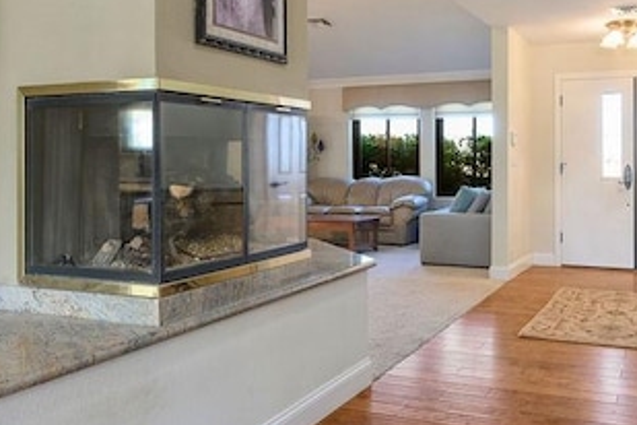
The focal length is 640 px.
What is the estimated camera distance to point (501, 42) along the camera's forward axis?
543cm

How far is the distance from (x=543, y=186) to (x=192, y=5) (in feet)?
15.9

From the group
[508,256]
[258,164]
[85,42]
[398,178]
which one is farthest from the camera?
[398,178]

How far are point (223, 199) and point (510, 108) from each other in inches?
150

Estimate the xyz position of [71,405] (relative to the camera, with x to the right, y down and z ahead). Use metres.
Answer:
(-0.61, 0.48, 1.81)

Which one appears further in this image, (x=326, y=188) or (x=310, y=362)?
(x=326, y=188)

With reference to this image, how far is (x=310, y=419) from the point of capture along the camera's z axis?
8.90 feet

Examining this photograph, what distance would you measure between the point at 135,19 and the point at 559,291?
13.2 ft

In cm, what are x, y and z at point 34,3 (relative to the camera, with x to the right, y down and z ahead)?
(-92, -70, 224)

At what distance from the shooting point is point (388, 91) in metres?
9.09

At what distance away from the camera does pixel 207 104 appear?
7.36 ft

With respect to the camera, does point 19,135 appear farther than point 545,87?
No

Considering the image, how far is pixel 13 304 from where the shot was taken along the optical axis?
7.59 ft

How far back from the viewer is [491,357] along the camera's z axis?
3.46m

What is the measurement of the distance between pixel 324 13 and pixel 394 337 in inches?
172

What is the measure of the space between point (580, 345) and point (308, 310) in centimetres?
180

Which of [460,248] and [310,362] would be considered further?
[460,248]

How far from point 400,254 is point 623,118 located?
290 cm

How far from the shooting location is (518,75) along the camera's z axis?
5.69 metres

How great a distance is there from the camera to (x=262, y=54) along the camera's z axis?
99.6 inches

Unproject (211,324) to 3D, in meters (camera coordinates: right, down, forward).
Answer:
(-0.33, 0.36, 2.20)

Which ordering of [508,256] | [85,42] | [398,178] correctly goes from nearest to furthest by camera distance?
[85,42]
[508,256]
[398,178]

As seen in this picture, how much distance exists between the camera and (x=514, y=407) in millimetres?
2778
